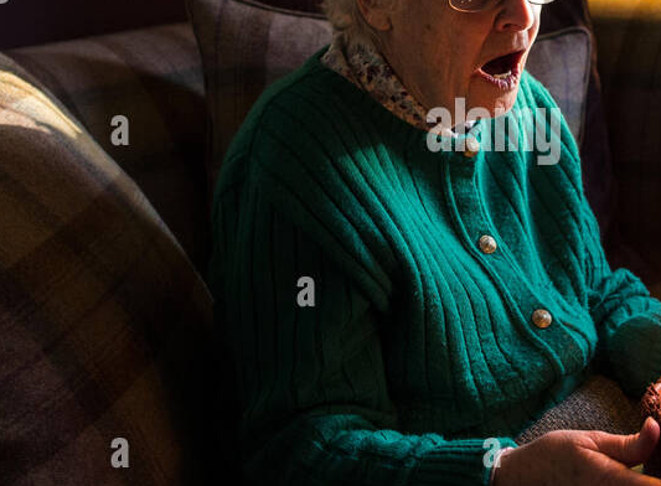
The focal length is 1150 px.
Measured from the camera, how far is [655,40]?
2033mm

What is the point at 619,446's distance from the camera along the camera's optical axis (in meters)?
1.02

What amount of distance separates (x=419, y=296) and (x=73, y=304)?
12.8 inches

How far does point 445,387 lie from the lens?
1177 millimetres

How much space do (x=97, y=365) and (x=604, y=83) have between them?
130cm

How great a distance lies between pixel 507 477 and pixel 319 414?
0.19m

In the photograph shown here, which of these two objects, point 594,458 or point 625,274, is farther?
point 625,274

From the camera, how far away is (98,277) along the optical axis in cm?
110

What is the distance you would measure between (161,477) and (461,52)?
53 centimetres

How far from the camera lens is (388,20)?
125 cm

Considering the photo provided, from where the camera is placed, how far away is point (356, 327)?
1.12m

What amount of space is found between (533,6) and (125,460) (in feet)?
2.11

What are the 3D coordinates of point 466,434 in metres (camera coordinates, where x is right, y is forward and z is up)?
(0.14, 1.19, -0.20)

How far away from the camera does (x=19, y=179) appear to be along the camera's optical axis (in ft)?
3.57

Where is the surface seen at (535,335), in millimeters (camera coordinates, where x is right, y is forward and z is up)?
(224, 1245, -101)

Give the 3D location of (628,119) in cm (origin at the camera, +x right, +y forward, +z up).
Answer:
(54, 204, 22)

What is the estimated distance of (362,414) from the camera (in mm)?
1115

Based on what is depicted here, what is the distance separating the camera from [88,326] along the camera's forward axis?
1.06 meters

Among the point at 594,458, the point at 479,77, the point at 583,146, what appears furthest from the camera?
the point at 583,146

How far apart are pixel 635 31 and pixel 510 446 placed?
48.0 inches

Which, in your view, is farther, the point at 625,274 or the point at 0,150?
the point at 625,274

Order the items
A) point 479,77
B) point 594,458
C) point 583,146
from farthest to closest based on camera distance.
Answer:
point 583,146
point 479,77
point 594,458
